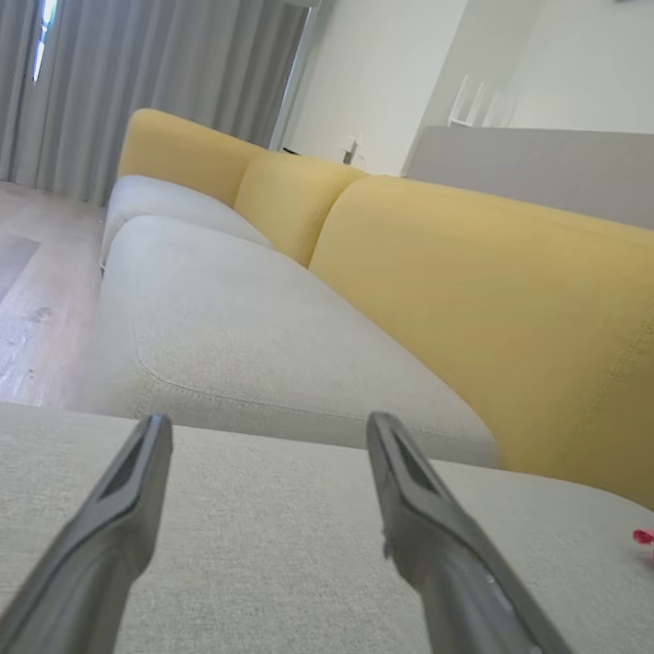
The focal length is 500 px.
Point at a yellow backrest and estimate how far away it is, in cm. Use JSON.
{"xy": [580, 320], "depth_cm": 70.4}
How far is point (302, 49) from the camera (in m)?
3.123
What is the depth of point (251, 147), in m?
2.632
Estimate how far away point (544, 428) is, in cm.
72.9
